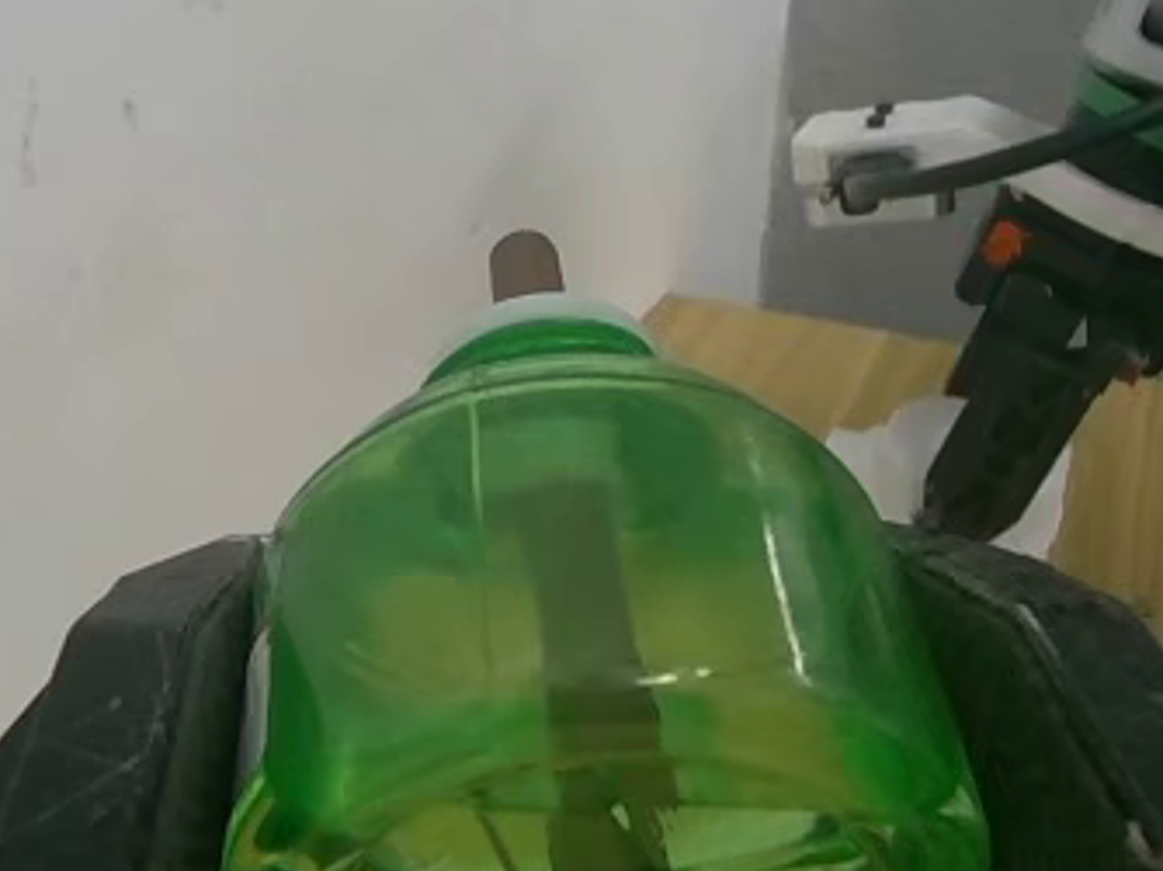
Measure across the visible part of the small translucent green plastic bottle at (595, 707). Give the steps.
Physical size ≈ 3.8 cm
Edges: (257, 660), (962, 758)
Size in the image = sqrt((962 - 257)^2 + (758 - 660)^2) = 712 px
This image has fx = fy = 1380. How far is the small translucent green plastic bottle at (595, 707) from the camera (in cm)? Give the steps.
Depth = focal length * physical size / size in the image = 1380 * 3.8 / 712 = 7.4 cm
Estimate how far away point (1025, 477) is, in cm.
39.5
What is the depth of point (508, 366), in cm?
8.9
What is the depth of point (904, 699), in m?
0.072
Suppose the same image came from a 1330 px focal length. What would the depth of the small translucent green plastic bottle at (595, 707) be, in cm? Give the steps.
Depth = focal length * physical size / size in the image = 1330 * 3.8 / 712 = 7.1 cm
